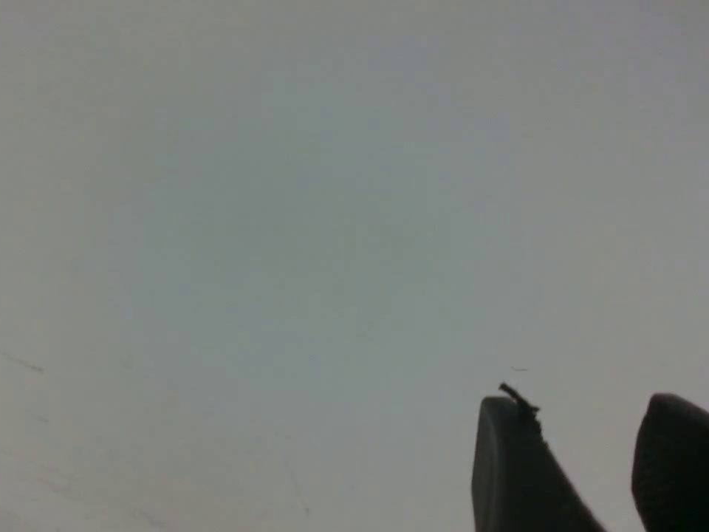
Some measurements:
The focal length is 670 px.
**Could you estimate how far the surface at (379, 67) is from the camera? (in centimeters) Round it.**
39 centimeters

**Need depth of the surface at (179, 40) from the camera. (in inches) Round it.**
15 inches

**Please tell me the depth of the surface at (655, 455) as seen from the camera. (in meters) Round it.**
0.11 meters

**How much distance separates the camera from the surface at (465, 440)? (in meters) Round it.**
0.39 meters

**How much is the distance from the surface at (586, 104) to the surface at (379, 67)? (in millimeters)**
123 millimeters

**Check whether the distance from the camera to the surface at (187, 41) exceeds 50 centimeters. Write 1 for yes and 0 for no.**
0

